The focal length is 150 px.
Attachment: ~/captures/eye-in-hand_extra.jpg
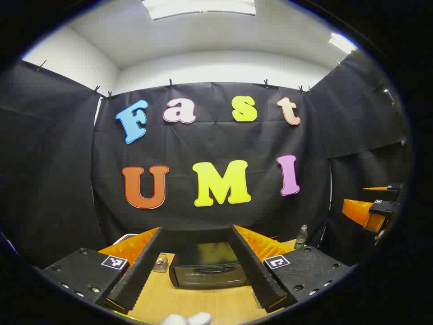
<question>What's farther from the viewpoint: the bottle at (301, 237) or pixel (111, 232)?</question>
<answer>pixel (111, 232)</answer>
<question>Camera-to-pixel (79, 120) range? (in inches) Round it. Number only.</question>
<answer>22</answer>
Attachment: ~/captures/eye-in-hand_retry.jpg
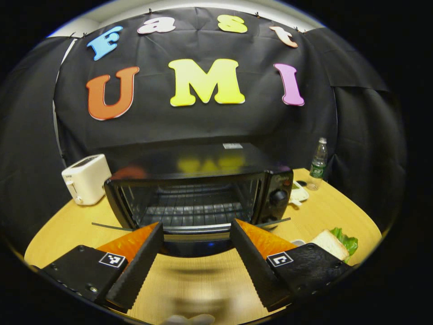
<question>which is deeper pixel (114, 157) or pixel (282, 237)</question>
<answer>pixel (114, 157)</answer>
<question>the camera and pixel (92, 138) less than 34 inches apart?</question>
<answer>Yes.</answer>
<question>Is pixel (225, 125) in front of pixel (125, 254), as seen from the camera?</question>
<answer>No.</answer>
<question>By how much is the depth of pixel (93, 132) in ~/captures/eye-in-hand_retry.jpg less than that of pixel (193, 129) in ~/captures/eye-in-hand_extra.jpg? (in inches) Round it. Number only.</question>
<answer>14</answer>
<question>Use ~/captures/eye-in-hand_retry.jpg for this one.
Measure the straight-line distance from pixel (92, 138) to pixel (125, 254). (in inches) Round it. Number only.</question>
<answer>28</answer>
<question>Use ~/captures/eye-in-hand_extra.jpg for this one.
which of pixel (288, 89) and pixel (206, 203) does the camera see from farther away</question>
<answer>pixel (288, 89)</answer>
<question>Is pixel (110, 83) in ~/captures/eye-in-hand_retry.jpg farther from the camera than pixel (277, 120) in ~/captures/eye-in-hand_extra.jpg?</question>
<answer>No.</answer>
